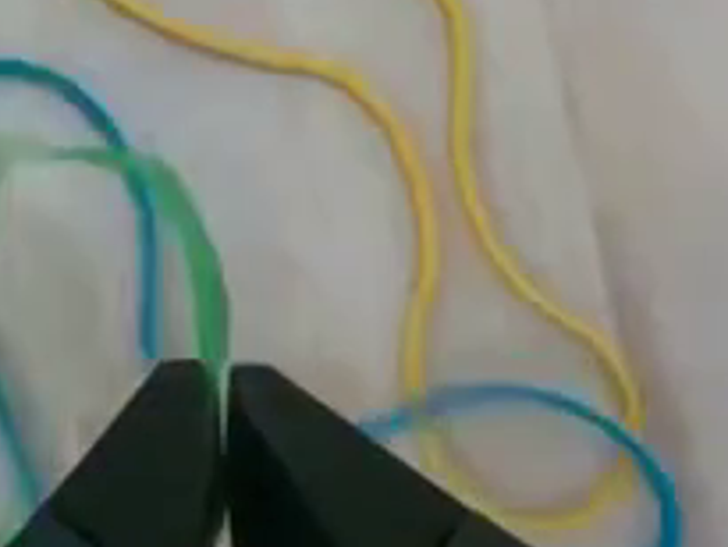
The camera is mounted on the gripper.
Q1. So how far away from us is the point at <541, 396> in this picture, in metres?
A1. About 0.191 metres from the camera.

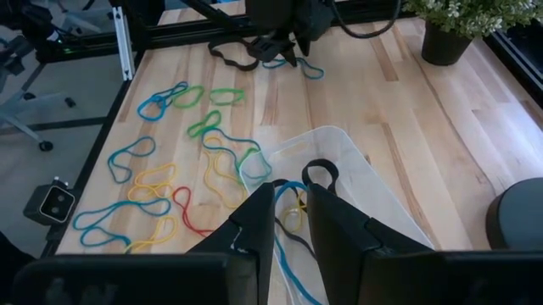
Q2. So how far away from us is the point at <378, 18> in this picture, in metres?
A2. About 0.611 metres from the camera.

